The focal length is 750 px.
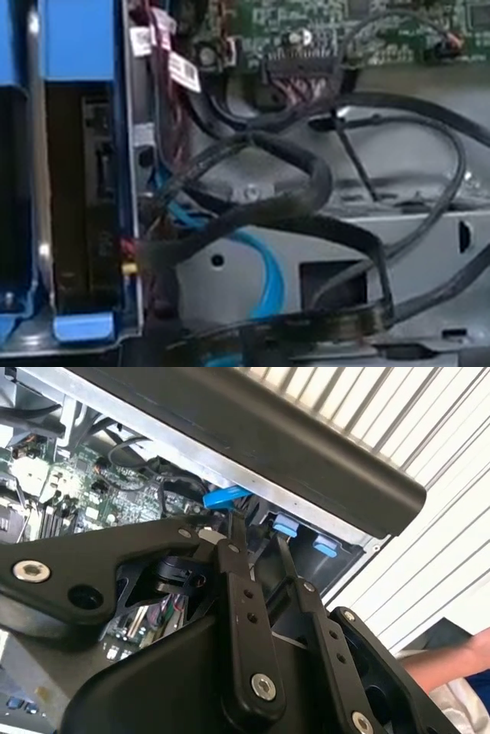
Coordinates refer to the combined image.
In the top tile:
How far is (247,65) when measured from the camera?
0.35 meters

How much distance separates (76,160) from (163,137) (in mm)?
67

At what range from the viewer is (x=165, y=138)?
276mm

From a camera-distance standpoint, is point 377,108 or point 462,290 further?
point 377,108

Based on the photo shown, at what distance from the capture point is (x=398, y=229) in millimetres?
281

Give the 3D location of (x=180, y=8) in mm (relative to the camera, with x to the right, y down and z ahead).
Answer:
(-27, -74, 313)

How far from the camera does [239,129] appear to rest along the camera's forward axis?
0.35 m

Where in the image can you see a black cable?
(322, 176)

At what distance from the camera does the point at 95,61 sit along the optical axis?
20.6 centimetres

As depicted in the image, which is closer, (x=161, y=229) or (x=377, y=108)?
(x=161, y=229)

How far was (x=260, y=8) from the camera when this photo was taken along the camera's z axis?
0.35m

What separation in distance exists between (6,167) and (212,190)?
0.319 ft

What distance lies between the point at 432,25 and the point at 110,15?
0.19 metres

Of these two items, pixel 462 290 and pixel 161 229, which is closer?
pixel 161 229

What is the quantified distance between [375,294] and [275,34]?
0.14 m

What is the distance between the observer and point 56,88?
8.23 inches

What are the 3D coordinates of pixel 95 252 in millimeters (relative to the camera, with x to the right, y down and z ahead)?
(-43, 20, 211)

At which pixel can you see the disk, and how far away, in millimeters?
[83,180], 212 millimeters

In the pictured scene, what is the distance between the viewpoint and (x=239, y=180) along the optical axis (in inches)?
14.20
